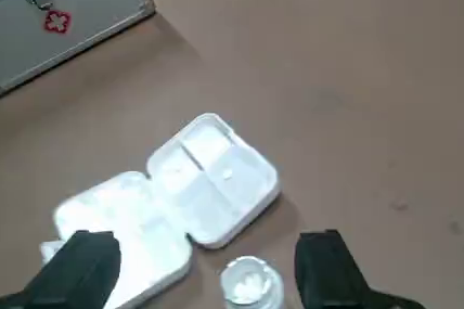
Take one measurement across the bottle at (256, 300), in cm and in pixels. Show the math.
True size ~ 3.2 cm
Edge pixels: (224, 307), (283, 296)
Apparent size = sqrt((283 - 224)**2 + (307 - 296)**2) = 60 px
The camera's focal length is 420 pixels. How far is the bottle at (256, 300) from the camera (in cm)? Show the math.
Depth = focal length * true size / apparent size = 420 * 3.2 / 60 = 22.4 cm
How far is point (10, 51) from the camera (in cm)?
50.7
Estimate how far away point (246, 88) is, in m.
0.42
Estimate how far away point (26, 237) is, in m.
0.35
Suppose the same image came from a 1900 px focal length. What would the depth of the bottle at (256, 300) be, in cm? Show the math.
Depth = focal length * true size / apparent size = 1900 * 3.2 / 60 = 101.3 cm
